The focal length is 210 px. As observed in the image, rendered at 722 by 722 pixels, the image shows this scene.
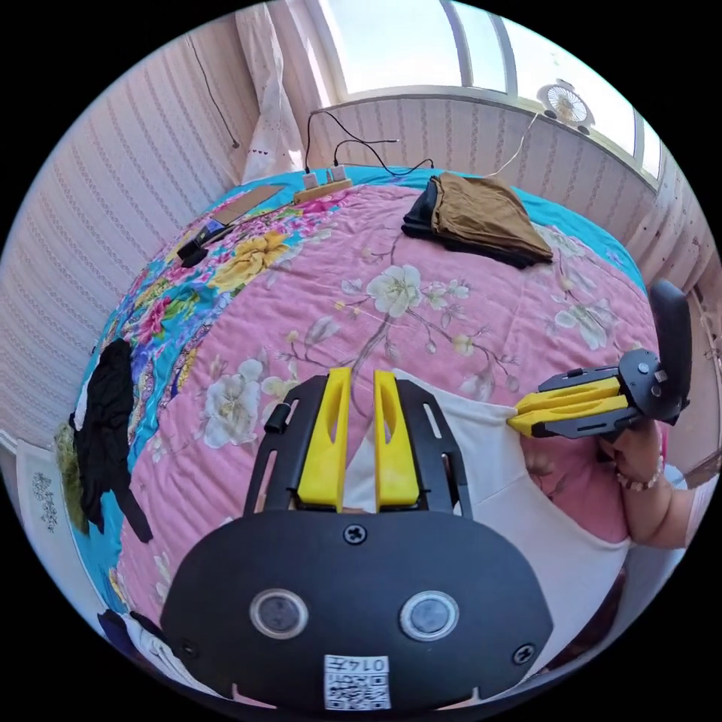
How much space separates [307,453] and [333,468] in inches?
0.46

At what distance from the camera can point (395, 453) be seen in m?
0.074

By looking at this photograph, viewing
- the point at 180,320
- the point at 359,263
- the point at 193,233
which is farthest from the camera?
the point at 193,233

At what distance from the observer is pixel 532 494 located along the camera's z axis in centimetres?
15.2

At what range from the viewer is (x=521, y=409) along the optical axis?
18.3cm

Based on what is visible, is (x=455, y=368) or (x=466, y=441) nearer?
(x=466, y=441)

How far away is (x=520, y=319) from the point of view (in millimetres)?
242

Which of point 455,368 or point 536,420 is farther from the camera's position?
point 455,368

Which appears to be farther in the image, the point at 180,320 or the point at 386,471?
the point at 180,320

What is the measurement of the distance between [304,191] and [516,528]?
87.4 centimetres

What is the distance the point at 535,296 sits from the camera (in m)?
0.256

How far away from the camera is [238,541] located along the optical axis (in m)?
0.040

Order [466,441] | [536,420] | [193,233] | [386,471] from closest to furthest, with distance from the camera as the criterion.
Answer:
[386,471] < [536,420] < [466,441] < [193,233]

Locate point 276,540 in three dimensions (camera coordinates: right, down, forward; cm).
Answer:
(-2.3, 4.5, 4.2)

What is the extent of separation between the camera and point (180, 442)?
0.237 meters

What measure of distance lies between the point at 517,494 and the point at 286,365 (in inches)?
11.81

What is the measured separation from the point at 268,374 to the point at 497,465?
283 millimetres

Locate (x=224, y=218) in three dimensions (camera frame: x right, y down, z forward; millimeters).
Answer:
(-564, -609, 613)

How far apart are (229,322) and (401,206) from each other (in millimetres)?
438

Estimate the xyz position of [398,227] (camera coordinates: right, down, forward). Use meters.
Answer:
(0.065, -0.270, 0.348)

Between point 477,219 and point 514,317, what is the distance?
0.695ft

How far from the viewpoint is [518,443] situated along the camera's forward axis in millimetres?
180

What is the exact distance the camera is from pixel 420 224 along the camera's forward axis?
32.2 cm
